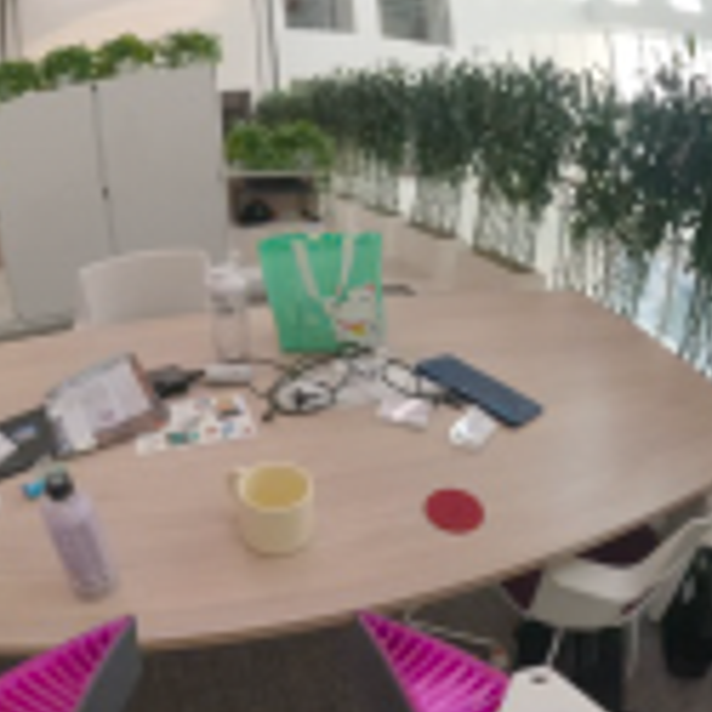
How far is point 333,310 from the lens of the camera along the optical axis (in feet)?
3.589

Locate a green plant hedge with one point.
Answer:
[663,185]

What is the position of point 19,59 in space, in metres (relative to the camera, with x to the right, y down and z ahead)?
(-2.010, -2.114, 2.273)

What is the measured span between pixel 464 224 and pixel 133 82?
2675mm

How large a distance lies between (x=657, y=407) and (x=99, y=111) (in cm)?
328.0

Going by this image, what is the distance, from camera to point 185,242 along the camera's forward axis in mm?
3169

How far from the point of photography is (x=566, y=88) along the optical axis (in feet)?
8.373

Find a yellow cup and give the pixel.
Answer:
[276, 509]

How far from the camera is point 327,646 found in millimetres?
1474

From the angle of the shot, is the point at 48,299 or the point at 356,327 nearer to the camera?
the point at 356,327

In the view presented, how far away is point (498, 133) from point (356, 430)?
3.030 metres

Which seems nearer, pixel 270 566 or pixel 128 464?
pixel 270 566

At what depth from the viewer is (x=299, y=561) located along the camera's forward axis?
0.587m

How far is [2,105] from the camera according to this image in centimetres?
231.1

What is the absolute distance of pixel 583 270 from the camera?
2.918 meters

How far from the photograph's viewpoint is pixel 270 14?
602.9 centimetres

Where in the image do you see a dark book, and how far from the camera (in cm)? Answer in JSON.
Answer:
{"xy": [481, 390], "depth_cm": 100.9}

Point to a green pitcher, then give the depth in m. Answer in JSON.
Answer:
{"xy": [310, 293], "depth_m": 1.073}

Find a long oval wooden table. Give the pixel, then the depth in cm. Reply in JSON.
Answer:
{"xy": [464, 492], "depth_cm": 73.6}

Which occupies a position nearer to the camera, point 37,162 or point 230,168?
point 37,162

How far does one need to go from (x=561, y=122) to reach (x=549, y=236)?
0.813 metres

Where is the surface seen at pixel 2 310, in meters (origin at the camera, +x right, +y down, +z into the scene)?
(-2.497, -0.424, 2.937)

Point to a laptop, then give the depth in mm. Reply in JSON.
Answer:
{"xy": [99, 407], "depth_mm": 852}
